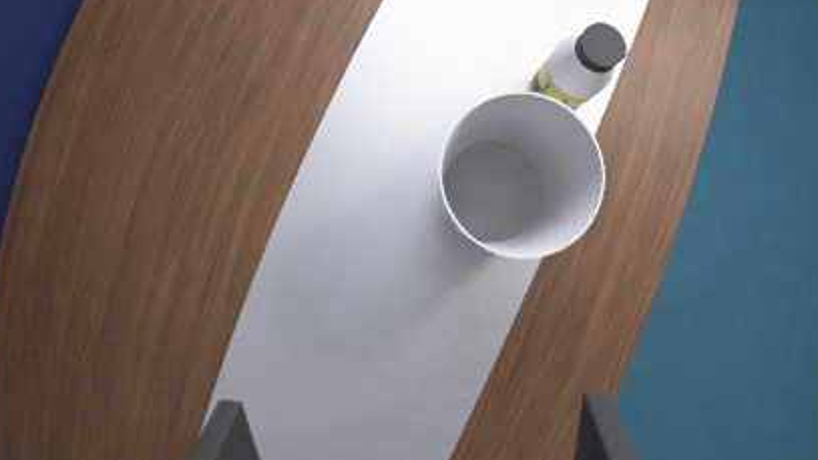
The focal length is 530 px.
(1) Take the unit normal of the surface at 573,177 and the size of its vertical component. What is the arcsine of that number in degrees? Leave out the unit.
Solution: 3
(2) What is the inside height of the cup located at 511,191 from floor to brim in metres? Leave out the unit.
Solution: 0.120
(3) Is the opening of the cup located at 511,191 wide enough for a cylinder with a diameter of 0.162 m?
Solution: No.
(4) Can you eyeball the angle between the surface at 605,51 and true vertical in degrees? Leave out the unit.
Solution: 90
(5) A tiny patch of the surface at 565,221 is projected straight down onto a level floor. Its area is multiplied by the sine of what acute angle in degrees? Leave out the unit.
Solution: 3
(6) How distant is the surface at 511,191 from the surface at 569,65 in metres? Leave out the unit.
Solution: 0.125
